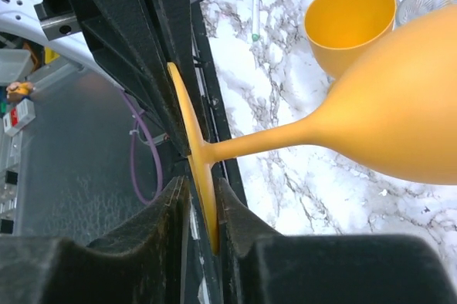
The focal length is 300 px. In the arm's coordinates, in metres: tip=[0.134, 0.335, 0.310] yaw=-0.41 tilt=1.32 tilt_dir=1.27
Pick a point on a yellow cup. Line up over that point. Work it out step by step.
Yellow cup: pixel (350, 23)
Spot straight below the gripper: (302, 244)
Gap right in the picture ≈ 0.104 m
Gap up in the picture ≈ 0.220 m
Picture right, in the arm's axes = (cos(yaw), sin(yaw)) = (cos(-0.41), sin(-0.41)) = (0.917, -0.399)
Picture up, in the arm's axes = (-sin(yaw), cos(yaw)) = (0.399, 0.917)
Move = gap right · picture right + gap up · picture up = 0.104 · (0.917, -0.399) + 0.220 · (0.399, 0.917) = (0.183, 0.160) m
New position = tip + move = (0.134, 0.335) + (0.183, 0.160) = (0.317, 0.495) m
Distance to move = √(0.183² + 0.160²) = 0.243 m
Lined up before the move (within 0.02 m)? 0.243 ≥ 0.02, so no
